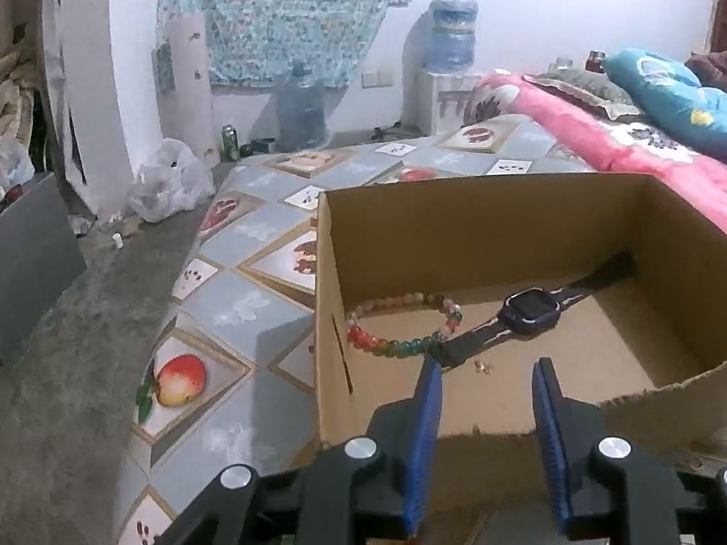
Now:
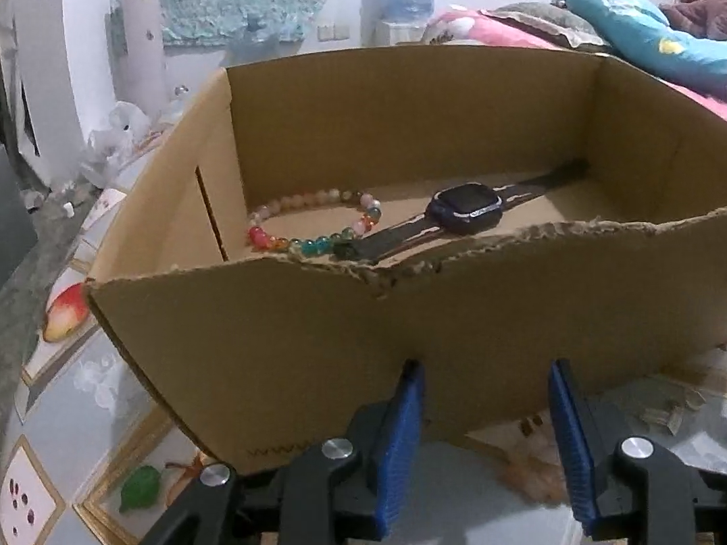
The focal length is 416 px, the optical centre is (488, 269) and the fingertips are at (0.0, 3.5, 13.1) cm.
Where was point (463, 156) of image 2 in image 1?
[524, 266]
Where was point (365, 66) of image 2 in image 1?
[445, 193]
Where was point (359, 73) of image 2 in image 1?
[440, 198]
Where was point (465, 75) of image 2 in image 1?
[529, 204]
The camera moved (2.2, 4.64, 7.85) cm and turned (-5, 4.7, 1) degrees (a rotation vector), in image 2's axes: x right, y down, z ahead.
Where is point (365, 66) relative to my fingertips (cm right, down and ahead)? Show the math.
In image 1: (445, 193)
Lens distortion: too large to triangulate
Depth ≈ 24.6 cm
Right of the camera ≈ -8.2 cm
Down from the camera ≈ -13.6 cm
Offset = (right, down, depth) - fingertips = (-8.2, -13.6, 24.6) - (0.0, 3.5, 13.1) = (-8.2, -17.1, 11.5) cm
Between the fingers? no
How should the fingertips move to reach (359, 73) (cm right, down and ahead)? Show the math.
In image 1: (440, 198)
Lens distortion: too large to triangulate
Depth ≈ 24.8 cm
Right of the camera ≈ -8.6 cm
Down from the camera ≈ -13.2 cm
Offset = (right, down, depth) - fingertips = (-8.6, -13.2, 24.8) - (0.0, 3.5, 13.1) = (-8.6, -16.7, 11.7) cm
Between the fingers? no
